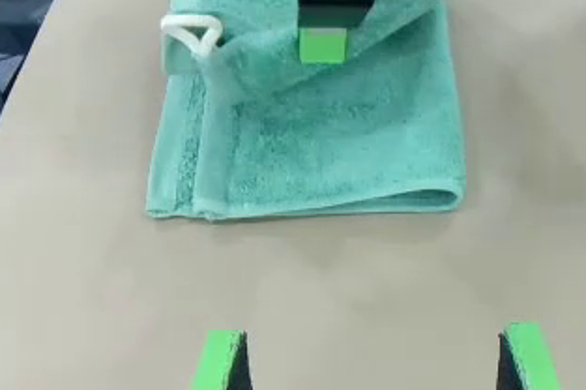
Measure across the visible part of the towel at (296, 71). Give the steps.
Actual size ≈ 18.4 cm
Edge pixels: (168, 72), (452, 70)
Size in the image = sqrt((452 - 168)^2 + (72 - 70)^2) = 284 px
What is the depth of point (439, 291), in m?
0.344
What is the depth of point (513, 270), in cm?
34.9
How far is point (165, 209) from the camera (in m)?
0.372
